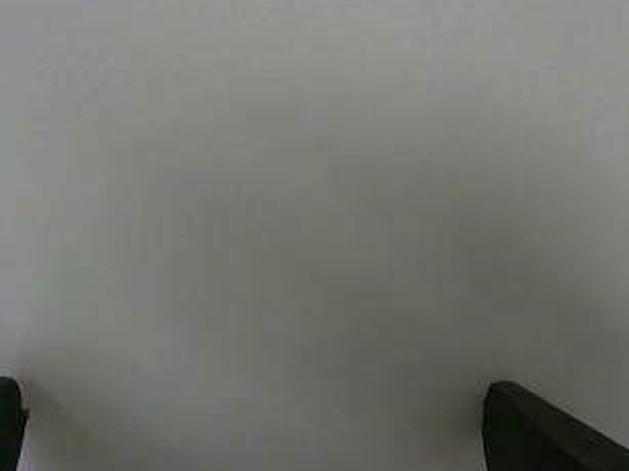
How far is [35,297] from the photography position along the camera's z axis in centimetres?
15.1

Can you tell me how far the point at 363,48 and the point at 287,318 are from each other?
0.050 m

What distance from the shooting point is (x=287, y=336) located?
0.489 ft

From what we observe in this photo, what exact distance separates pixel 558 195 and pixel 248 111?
5.5 centimetres

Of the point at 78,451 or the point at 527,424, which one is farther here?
the point at 78,451

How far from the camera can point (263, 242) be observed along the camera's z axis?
0.145m

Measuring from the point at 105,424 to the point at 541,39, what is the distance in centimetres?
10.8

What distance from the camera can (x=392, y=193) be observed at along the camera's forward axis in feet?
0.467

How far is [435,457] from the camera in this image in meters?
0.156

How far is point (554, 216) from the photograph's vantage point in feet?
0.468

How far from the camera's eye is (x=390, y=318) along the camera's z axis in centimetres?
14.8

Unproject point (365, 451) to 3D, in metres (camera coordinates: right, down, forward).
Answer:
(0.010, 0.042, 0.156)

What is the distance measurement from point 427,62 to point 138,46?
0.049 metres

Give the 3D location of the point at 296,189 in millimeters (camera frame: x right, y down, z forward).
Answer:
(-3, -8, 143)

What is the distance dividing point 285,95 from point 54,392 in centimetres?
7.5

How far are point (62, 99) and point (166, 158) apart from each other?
0.069 feet

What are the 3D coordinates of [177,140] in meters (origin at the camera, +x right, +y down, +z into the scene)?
(-0.024, -0.017, 0.141)

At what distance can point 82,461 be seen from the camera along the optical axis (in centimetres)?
16.2

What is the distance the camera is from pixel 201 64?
13.8 cm
